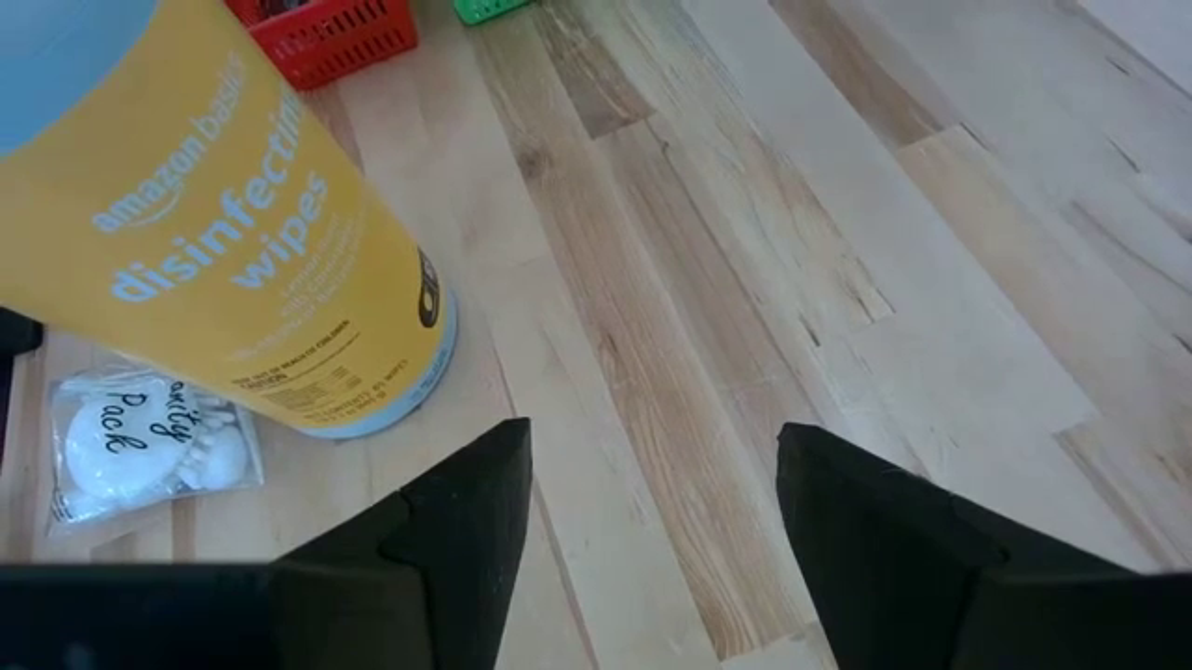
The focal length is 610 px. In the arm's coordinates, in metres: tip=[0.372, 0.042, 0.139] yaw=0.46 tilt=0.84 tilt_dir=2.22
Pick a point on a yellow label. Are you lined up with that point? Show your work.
Yellow label: at (209, 248)
Where the gripper would land if it went straight down: (696, 548)
Error right in the image ≈ -0.123 m
Error up in the image ≈ 0.064 m
Image right, in the arm's axes = (cos(yaw), sin(yaw)) = (cos(0.46), sin(0.46)) = (0.896, 0.444)
Image up, in the arm's axes = (-sin(yaw), cos(yaw)) = (-0.444, 0.896)
Move = error right * image right + error up * image up = -0.123 * (0.896, 0.444) + 0.064 * (-0.444, 0.896) = (-0.139, 0.003) m
Target = tip + move = (0.372, 0.042) + (-0.139, 0.003) = (0.233, 0.045) m
Length of the move = sqrt((-0.139)^2 + 0.003^2) = 0.139 m
Lined up (within 0.02 m)? 0.139 >= 0.02, so no
